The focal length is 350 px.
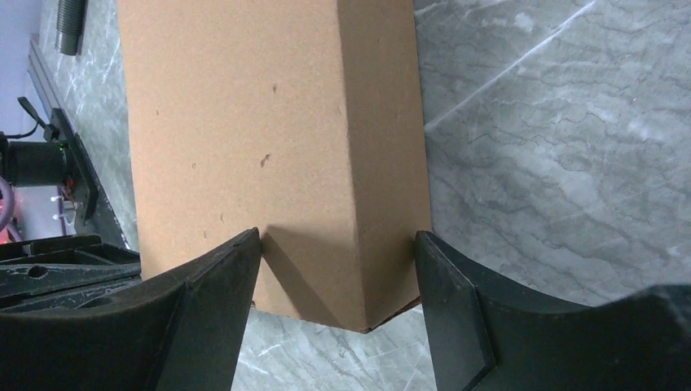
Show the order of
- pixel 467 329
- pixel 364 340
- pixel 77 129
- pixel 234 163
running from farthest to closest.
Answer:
1. pixel 77 129
2. pixel 364 340
3. pixel 234 163
4. pixel 467 329

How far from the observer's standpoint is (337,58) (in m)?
0.12

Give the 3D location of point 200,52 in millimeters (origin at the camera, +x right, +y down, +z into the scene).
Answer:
(-73, -68, 168)

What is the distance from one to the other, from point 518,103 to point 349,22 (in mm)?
75

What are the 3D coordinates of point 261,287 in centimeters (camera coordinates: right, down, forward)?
(-3.9, 4.0, 15.2)

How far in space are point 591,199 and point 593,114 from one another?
31 millimetres

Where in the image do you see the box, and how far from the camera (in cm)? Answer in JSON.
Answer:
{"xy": [270, 138], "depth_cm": 14.4}

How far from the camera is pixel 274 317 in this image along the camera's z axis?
0.25 meters

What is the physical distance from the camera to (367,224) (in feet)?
0.41

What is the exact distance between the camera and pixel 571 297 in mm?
136

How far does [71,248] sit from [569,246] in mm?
335

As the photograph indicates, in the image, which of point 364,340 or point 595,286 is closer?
point 595,286

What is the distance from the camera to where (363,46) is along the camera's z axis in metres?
0.13

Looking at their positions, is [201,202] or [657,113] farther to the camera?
[201,202]

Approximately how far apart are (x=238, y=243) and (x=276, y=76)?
6.6 cm

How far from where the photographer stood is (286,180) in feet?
0.46

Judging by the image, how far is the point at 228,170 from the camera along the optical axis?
16.1 cm

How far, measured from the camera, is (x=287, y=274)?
0.14m
